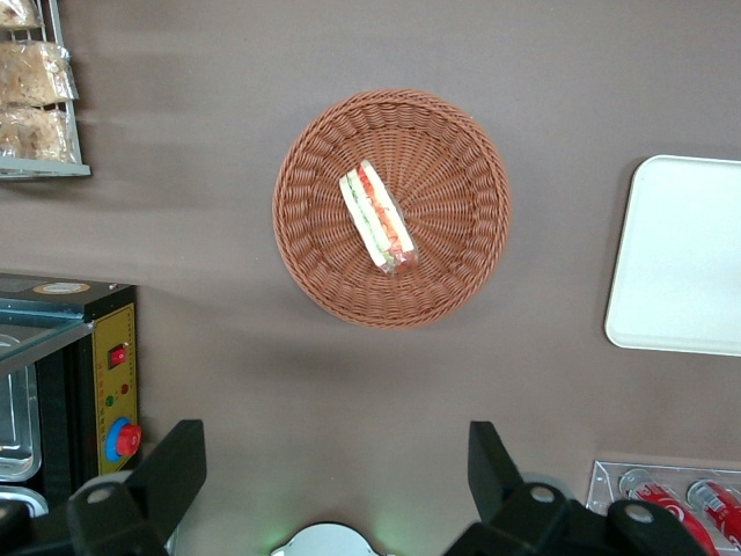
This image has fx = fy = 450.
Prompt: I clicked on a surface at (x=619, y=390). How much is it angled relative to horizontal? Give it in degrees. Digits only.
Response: 0

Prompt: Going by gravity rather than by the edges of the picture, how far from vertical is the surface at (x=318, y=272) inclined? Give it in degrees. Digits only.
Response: 33

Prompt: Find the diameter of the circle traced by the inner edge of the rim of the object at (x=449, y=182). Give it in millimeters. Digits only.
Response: 275

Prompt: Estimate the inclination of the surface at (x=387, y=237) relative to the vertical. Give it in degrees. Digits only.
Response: 51

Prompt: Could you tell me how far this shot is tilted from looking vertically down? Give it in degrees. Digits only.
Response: 11

